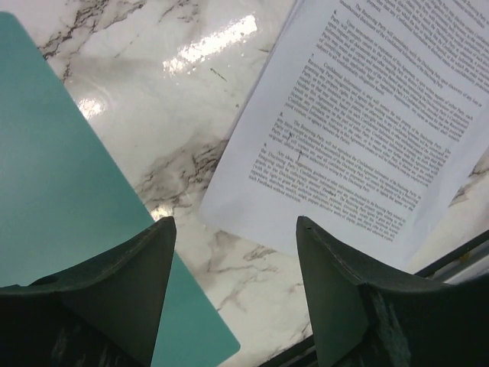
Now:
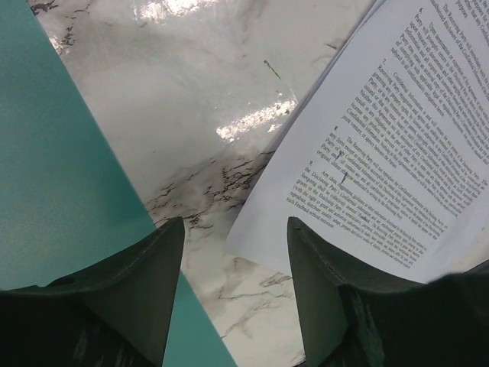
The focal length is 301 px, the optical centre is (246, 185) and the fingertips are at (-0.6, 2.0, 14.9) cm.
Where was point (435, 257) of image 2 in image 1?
[415, 227]
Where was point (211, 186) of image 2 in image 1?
[185, 171]
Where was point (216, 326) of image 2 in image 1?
[210, 298]
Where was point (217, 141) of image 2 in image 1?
[184, 134]
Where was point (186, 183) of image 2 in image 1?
[164, 170]
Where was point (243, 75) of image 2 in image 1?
[196, 81]
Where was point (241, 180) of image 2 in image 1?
[209, 165]
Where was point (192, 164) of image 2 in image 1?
[166, 153]
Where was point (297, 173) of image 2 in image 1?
[254, 154]
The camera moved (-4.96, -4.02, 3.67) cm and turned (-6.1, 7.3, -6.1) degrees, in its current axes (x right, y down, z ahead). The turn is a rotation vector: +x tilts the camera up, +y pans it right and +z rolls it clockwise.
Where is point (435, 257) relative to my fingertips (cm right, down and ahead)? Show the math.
Match in image 1: (415, 227)
Lens distortion: small
Corrected for the turn = (415, 227) rotated by (6.1, -7.3, 6.1) degrees = (363, 208)
Parallax in x = 363 - 435 = -72 px
Pixels from centre = 363 - 246 = 117 px
Depth = (focal length · move right - pixels from centre · move ahead) / parallax = (301 · (-4.96) - 117 · 3.67) / (-72) = (-1492.96 - 429.39) / (-72) = -1922.35 / (-72) = 26.7 cm
Right of the camera ≈ 17.0 cm
Down from the camera ≈ 6.5 cm
From the fingertips = (right, down, depth) - fingertips = (17.0, 6.5, 26.7) - (-0.6, 2.0, 14.9) = (17.6, 4.5, 11.8) cm
Would the fingertips close on that exact spot? no
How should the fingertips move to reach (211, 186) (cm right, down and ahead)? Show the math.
Match in image 1: (185, 171)
Lens distortion: small
Corrected for the turn = (185, 171) rotated by (6.1, -7.3, 6.1) degrees = (147, 129)
Parallax in x = 147 - 211 = -64 px
Pixels from centre = 147 - 246 = -99 px
Depth = (focal length · move right - pixels from centre · move ahead) / parallax = (301 · (-4.96) - (-99) · 3.67) / (-64) = (-1492.96 - (-363.33)) / (-64) = -1129.63 / (-64) = 17.7 cm
Right of the camera = (x - centre x) · depth / focal length = (211 - 246) · 17.7 / 301 = -2.1 cm
Down from the camera = (y - centre y) · depth / focal length = (186 - 185) · 17.7 / 301 = 0.1 cm
From the fingertips = (right, down, depth) - fingertips = (-2.1, 0.1, 17.7) - (-0.6, 2.0, 14.9) = (-1.5, -1.9, 2.8) cm
Would the fingertips close on that exact spot? no
